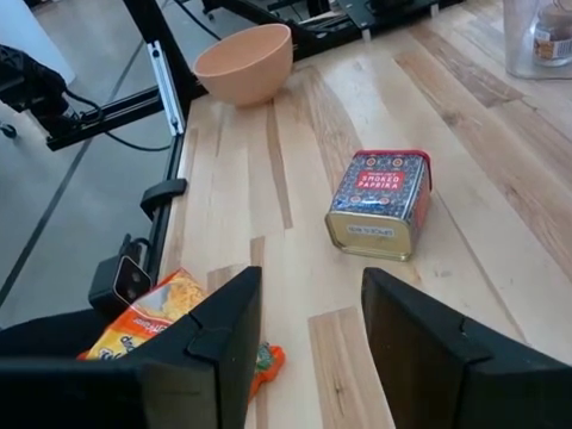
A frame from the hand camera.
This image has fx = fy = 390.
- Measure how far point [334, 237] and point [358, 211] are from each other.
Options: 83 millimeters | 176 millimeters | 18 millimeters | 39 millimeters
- 39 millimeters
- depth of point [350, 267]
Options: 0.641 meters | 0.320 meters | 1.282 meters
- 0.320 meters
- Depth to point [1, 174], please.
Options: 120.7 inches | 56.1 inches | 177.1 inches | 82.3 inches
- 120.7 inches
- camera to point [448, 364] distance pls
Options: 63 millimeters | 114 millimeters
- 63 millimeters
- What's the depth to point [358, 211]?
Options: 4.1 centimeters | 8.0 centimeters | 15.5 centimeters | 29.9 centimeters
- 29.9 centimeters
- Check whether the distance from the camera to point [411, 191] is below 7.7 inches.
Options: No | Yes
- No
